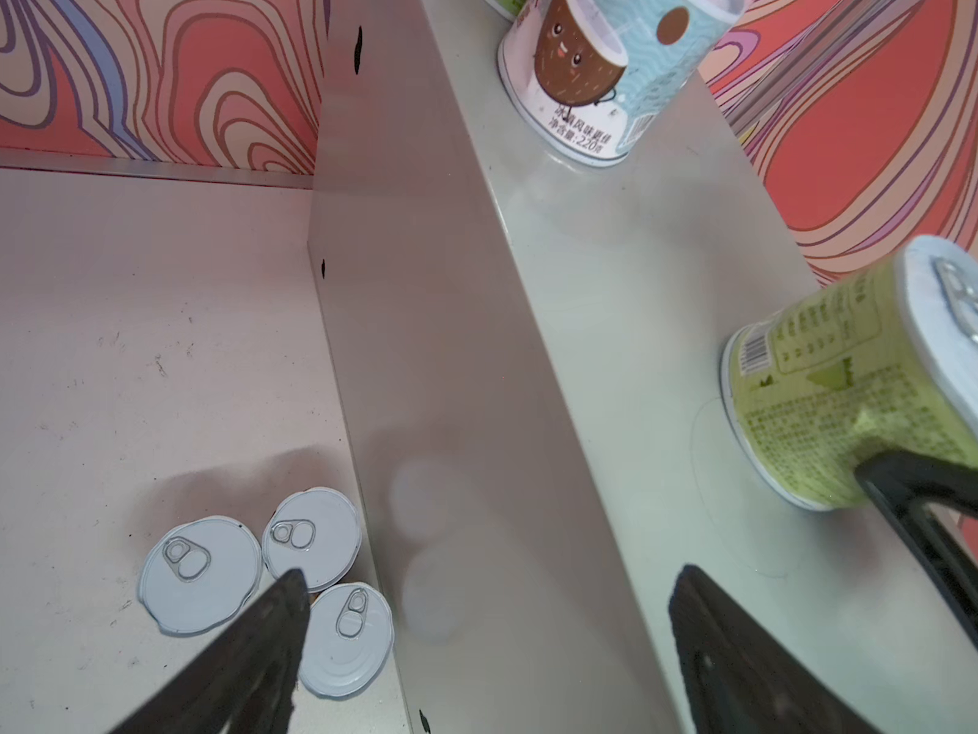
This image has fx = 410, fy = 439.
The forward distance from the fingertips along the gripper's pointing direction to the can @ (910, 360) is 3.7 centimetres.
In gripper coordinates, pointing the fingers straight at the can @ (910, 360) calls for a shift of 11.6 centimetres to the right and 3.8 centimetres up.
